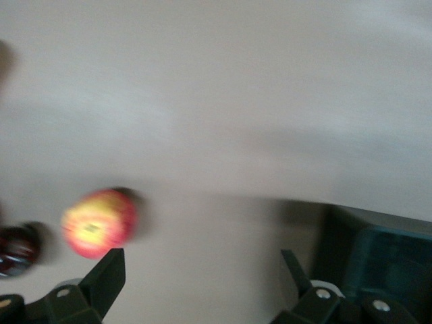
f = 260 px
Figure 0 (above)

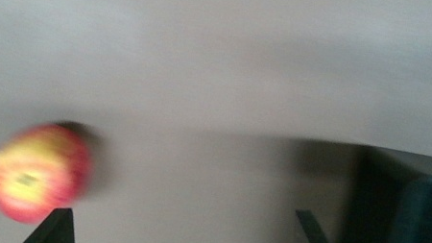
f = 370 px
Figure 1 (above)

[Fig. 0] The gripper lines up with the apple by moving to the left.
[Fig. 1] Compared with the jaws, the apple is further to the left in the image.
